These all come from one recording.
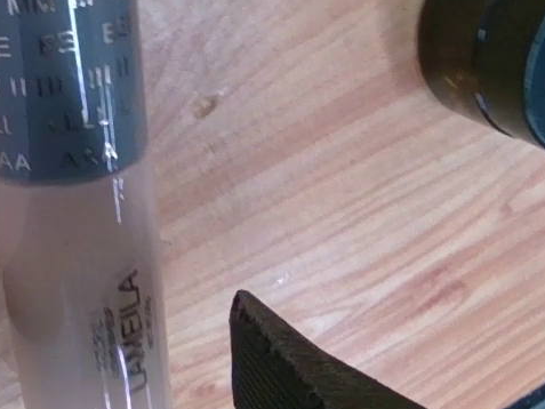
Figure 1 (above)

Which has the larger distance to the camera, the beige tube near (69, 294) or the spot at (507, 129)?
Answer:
spot at (507, 129)
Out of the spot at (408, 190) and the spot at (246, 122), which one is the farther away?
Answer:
spot at (408, 190)
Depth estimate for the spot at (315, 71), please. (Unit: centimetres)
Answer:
16.6
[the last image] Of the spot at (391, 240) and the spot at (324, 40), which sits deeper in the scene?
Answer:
spot at (391, 240)
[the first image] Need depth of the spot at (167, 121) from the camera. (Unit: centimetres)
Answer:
15.4
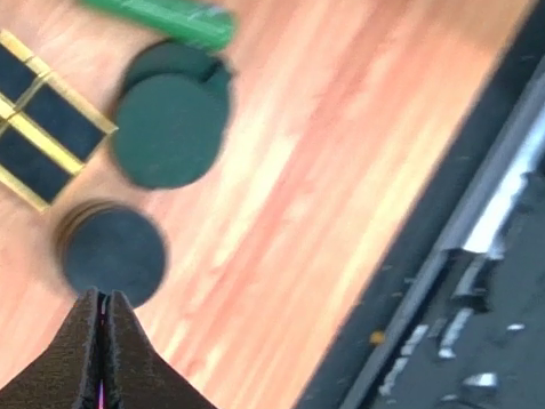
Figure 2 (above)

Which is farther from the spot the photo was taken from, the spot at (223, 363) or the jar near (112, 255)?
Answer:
spot at (223, 363)
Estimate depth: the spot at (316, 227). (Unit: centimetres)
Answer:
37.5
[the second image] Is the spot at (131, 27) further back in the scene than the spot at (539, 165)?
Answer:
No.
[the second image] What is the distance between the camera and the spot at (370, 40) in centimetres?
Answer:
37.4
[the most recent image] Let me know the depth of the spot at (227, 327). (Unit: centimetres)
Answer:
36.2
